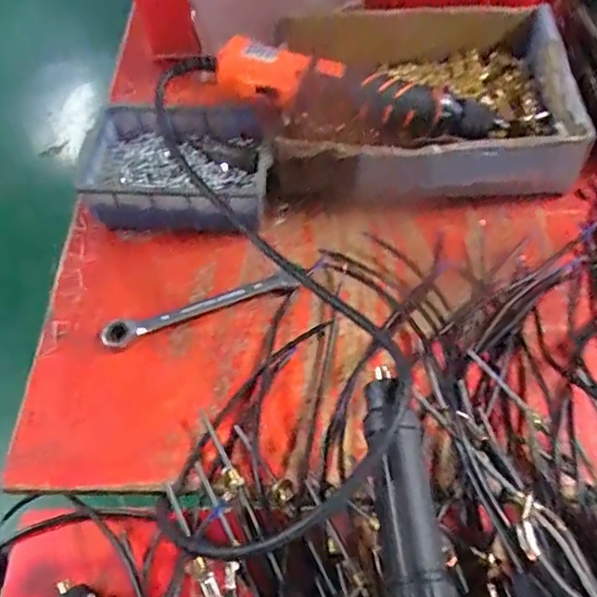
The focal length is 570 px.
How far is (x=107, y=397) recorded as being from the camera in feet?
1.302

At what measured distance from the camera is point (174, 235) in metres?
0.461

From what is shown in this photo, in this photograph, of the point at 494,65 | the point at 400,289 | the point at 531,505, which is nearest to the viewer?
the point at 531,505

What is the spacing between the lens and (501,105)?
0.515 m

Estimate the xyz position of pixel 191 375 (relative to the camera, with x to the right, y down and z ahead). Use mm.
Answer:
(-74, 54, 397)

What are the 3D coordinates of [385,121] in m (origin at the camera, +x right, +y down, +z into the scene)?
(0.069, -0.141, 0.460)

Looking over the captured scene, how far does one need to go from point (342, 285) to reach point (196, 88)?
242 mm

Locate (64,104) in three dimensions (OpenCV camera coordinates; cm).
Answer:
(-69.1, -57.3, 169.4)

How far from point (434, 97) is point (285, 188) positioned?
140 mm

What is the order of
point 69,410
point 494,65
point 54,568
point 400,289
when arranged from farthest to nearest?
point 494,65 → point 400,289 → point 69,410 → point 54,568

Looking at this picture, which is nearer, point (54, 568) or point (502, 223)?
point (54, 568)

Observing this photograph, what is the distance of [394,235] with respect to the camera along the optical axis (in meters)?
0.453

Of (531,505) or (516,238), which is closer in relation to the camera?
(531,505)

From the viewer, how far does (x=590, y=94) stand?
48.7cm

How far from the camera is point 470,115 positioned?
0.473m

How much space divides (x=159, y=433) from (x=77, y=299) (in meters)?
0.134

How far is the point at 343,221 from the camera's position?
1.512 feet

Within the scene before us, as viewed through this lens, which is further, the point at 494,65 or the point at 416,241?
the point at 494,65

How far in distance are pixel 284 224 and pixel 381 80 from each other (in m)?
0.135

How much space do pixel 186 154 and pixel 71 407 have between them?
22.0 centimetres

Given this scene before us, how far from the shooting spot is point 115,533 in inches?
13.79

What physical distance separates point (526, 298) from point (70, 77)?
151.7cm

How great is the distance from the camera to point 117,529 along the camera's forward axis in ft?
1.154
